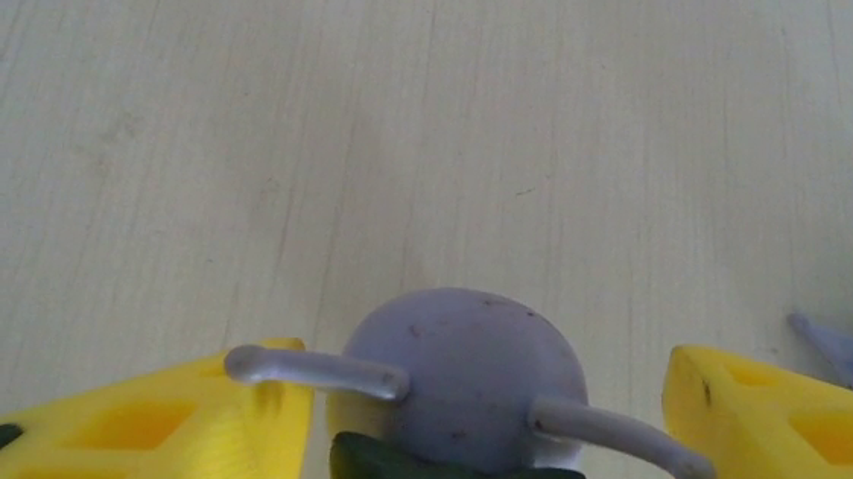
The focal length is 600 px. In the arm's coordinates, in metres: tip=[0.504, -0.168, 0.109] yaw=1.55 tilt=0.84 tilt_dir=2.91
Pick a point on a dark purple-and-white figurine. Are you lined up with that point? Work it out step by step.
Dark purple-and-white figurine: pixel (464, 382)
Going straight down, the gripper lands at: (490, 374)
Offset right in the picture ≈ -0.007 m
Offset up in the picture ≈ -0.001 m
Picture right, in the arm's axes = (cos(yaw), sin(yaw)) = (cos(1.55), sin(1.55)) = (0.021, 1.000)
Picture up, in the arm's axes = (-sin(yaw), cos(yaw)) = (-1.000, 0.021)
Move = offset right × picture right + offset up × picture up = -0.007 × (0.021, 1.000) + (-0.001) × (-1.000, 0.021) = (0.001, -0.007) m
Target = tip + move = (0.504, -0.168) + (0.001, -0.007) = (0.505, -0.175) m
Distance to move = √(0.001² + (-0.007)²) = 0.007 m
Lined up (within 0.02 m)? 0.007 < 0.02, so yes
